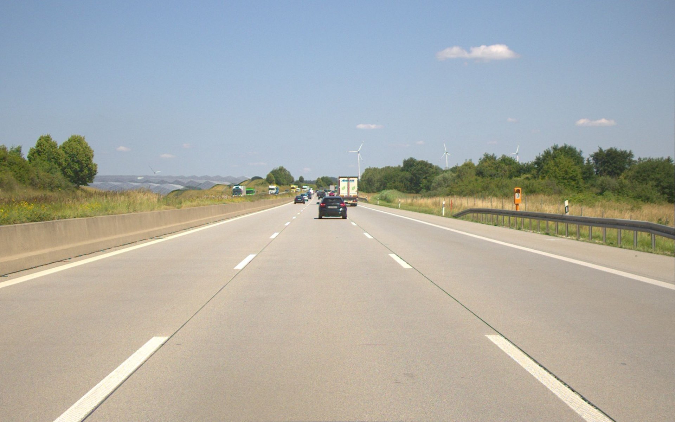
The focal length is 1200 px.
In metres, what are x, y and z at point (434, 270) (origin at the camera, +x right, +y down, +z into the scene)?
(1.94, 1.24, 23.61)

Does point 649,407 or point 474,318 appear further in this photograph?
point 474,318

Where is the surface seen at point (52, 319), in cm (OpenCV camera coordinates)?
(-337, 133, 1433)

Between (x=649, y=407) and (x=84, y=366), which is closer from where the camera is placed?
(x=649, y=407)

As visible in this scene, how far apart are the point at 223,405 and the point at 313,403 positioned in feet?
2.13

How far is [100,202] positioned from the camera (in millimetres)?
32778

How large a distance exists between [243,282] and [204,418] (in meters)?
11.9

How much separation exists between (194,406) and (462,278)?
13.3 m

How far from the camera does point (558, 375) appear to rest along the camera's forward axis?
33.0ft

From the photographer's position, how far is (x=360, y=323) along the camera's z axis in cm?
1399

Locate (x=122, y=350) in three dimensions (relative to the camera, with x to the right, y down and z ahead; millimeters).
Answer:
(-2038, 1373, 11555)

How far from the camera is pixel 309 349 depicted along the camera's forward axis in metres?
11.7

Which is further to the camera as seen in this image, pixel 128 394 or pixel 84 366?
pixel 84 366

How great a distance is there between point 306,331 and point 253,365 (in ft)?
9.19

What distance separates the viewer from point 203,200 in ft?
196

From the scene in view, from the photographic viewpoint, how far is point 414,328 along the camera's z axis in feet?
44.3

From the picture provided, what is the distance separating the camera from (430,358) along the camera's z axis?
11084 mm

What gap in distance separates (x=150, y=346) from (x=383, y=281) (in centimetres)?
946

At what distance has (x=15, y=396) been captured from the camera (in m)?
8.93

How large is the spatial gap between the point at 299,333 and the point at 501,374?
3.26m

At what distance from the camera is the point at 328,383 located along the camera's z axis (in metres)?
9.71

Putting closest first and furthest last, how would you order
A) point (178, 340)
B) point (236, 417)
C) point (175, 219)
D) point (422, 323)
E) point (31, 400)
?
point (236, 417)
point (31, 400)
point (178, 340)
point (422, 323)
point (175, 219)

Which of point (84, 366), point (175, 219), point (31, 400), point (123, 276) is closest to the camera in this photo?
point (31, 400)
